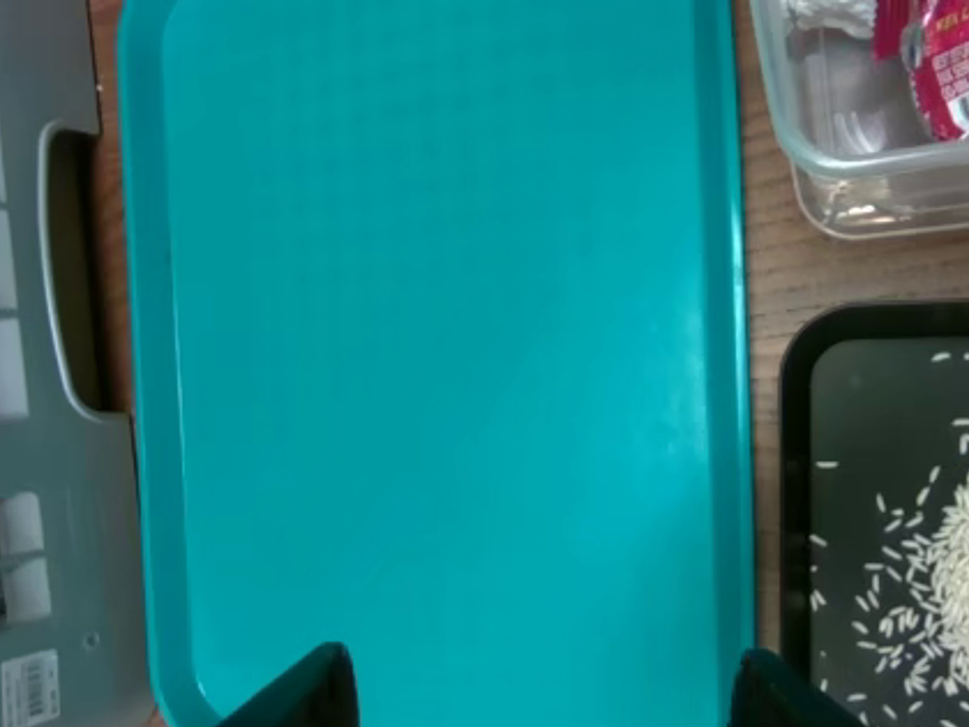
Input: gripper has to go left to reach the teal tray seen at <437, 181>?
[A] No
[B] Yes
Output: [B] Yes
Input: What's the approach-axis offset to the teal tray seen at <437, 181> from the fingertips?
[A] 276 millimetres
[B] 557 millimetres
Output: [A] 276 millimetres
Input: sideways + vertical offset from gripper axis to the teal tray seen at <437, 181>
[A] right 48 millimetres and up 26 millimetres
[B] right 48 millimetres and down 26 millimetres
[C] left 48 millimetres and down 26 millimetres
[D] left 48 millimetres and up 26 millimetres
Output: [D] left 48 millimetres and up 26 millimetres
